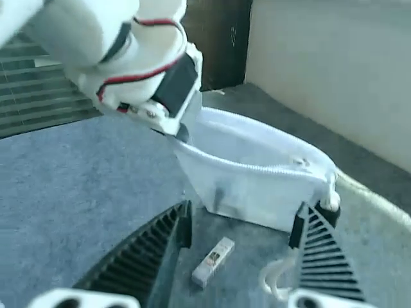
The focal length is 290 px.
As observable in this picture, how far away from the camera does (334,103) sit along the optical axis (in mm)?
541

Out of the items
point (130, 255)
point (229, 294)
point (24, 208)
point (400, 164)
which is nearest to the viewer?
point (130, 255)

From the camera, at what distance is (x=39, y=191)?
0.416m

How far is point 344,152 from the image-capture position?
49.7 centimetres

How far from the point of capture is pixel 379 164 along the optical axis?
1.544ft

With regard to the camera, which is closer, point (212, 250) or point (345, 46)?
point (212, 250)

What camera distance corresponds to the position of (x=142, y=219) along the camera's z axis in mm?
372

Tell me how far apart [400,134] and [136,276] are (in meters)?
0.484

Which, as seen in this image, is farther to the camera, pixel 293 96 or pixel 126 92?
pixel 293 96

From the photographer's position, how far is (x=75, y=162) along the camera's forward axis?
47.3 cm

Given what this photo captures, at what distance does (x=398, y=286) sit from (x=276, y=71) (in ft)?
1.592

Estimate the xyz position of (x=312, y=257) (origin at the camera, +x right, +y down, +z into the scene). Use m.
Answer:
(0.032, 0.033, 0.092)

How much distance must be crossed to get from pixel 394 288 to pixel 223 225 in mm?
189

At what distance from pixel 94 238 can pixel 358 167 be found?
39.8 centimetres

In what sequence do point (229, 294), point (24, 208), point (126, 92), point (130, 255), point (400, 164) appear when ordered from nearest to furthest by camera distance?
point (130, 255), point (126, 92), point (229, 294), point (24, 208), point (400, 164)

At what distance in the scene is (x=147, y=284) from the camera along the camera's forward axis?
0.083 meters

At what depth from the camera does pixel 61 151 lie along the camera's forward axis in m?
0.500

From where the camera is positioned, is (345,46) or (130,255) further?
(345,46)

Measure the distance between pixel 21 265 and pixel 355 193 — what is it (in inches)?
16.81

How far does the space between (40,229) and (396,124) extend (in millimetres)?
525

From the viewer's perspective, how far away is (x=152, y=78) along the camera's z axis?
0.174 metres

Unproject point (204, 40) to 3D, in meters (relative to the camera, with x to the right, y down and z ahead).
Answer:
(-0.022, -0.291, 0.743)

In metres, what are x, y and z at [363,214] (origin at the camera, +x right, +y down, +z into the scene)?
(0.195, 0.078, 0.376)
